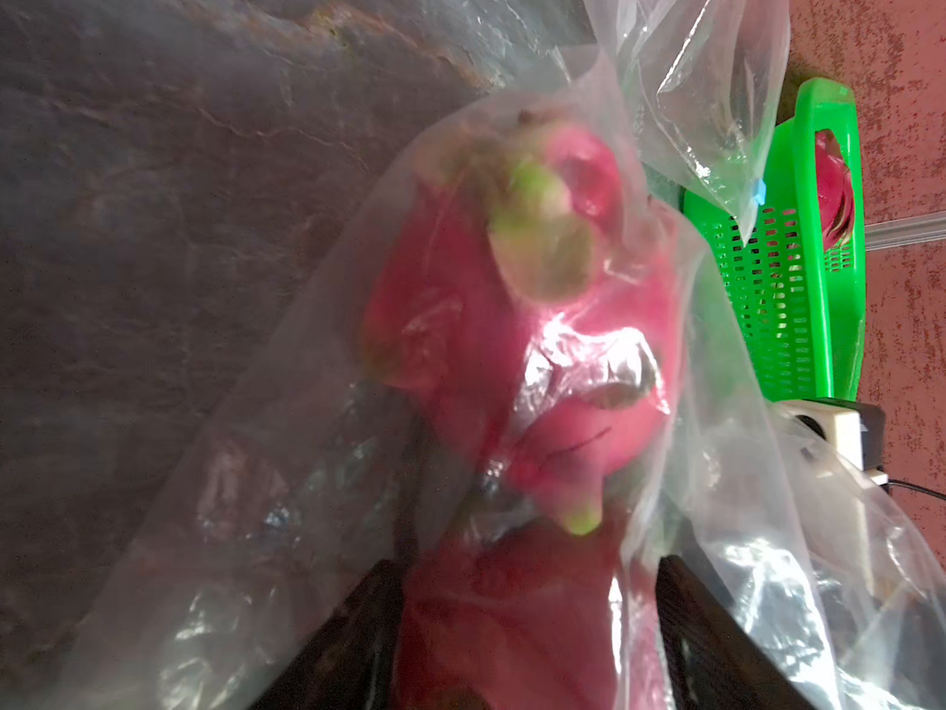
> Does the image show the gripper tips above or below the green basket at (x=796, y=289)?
below
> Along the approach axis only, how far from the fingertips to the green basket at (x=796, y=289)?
around 203mm
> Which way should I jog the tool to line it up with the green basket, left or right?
right
